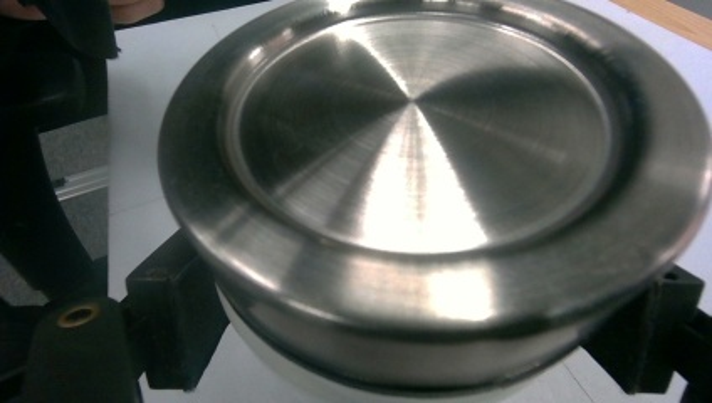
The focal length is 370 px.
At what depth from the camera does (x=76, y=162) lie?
52.54 inches

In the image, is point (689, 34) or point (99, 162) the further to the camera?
point (99, 162)

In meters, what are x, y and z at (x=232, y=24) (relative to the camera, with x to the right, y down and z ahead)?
(-0.131, -0.188, 0.387)

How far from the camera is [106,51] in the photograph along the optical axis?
0.103 meters

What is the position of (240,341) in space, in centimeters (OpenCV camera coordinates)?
(-5.7, 7.1, 18.2)

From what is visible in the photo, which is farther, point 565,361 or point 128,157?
point 128,157

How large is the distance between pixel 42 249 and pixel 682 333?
0.569m

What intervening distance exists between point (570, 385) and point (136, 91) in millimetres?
374

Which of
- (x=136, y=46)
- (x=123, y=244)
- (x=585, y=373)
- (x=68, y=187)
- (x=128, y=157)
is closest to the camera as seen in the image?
(x=585, y=373)

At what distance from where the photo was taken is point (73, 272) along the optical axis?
1.569 ft

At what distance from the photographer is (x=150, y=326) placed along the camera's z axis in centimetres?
6.8

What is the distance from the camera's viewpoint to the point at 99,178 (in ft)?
4.106

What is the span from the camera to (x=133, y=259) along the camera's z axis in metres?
0.214

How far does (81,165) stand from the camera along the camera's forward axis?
4.351ft

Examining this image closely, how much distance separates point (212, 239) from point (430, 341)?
35 millimetres

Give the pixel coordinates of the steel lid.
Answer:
[429, 143]

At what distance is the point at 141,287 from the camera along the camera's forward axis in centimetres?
6.7

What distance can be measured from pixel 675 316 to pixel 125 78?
0.401 meters
